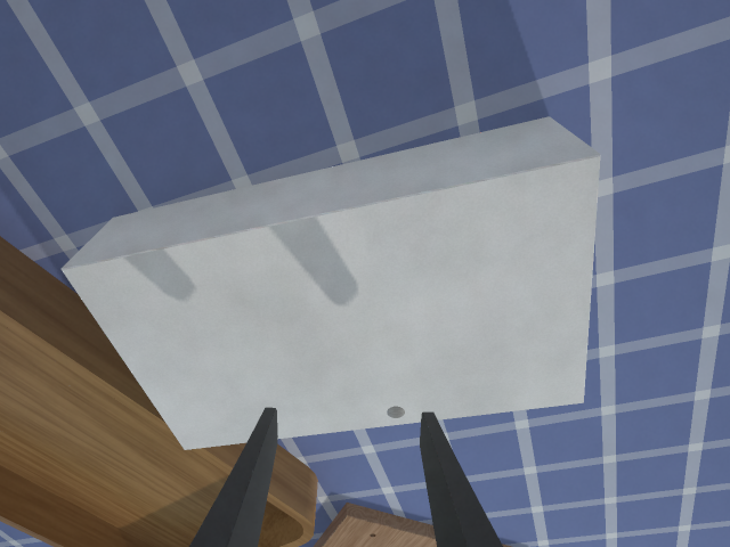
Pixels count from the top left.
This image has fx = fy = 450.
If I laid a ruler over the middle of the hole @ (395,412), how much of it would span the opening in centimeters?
0.8
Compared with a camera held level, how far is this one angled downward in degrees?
57
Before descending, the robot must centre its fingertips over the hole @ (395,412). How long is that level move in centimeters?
3.0
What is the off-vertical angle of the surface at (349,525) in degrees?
90
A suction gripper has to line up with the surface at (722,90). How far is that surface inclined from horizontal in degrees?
0
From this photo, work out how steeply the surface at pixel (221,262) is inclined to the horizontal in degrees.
0
